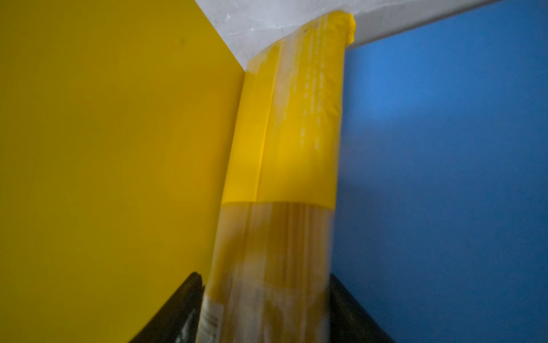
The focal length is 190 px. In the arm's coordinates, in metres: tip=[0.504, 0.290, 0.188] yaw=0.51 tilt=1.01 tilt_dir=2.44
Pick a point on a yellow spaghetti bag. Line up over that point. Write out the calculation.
Yellow spaghetti bag: pixel (282, 133)
Going straight down, the gripper lands at: (261, 281)
Error right in the picture ≈ 0.018 m
Error up in the picture ≈ 0.071 m
Picture right, in the arm's axes = (cos(yaw), sin(yaw)) = (cos(0.51), sin(0.51)) = (0.873, 0.488)
Picture up, in the arm's axes = (-sin(yaw), cos(yaw)) = (-0.488, 0.873)
Move = error right × picture right + error up × picture up = 0.018 × (0.873, 0.488) + 0.071 × (-0.488, 0.873) = (-0.019, 0.071) m
Target = tip + move = (0.504, 0.290) + (-0.019, 0.071) = (0.485, 0.361) m
Length of the move = √((-0.019)² + 0.071²) = 0.073 m
Already lined up (within 0.02 m)? 0.073 ≥ 0.02, so no
